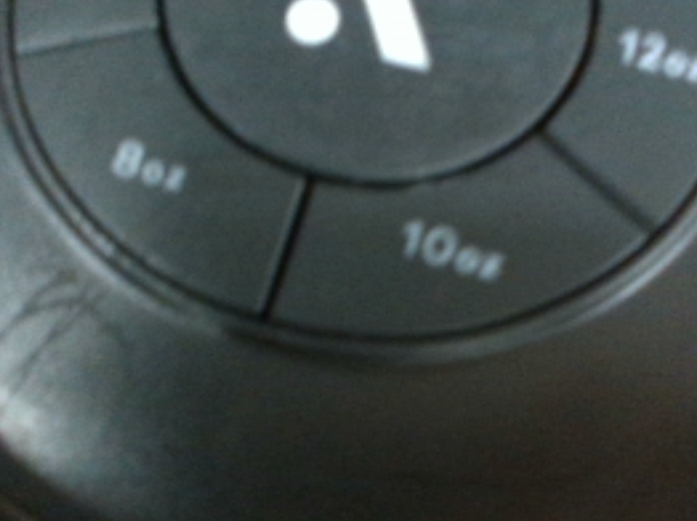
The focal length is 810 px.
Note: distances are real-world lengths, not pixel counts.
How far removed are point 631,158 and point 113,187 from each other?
0.047 m

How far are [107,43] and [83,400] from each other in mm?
33

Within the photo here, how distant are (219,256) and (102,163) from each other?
0.046 ft

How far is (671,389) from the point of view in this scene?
0.069 meters

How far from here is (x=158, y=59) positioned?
7.7cm

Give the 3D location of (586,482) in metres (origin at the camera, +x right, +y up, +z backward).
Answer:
(0.019, -0.018, -0.067)

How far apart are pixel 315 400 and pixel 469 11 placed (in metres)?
0.040

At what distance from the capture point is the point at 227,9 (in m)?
0.078

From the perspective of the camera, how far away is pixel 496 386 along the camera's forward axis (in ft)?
0.226

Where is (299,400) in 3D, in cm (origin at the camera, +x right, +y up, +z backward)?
(-0.4, -1.2, -6.9)

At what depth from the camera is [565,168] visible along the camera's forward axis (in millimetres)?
74

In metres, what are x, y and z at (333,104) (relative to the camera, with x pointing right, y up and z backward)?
(-0.001, 0.015, -0.076)

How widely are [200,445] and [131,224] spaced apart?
0.80 inches

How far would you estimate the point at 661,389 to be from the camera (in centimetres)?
6.9

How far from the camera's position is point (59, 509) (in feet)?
0.219

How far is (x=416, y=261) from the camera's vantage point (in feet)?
0.236

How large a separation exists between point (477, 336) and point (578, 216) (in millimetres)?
14

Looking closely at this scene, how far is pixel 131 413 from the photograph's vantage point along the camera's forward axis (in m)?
0.069
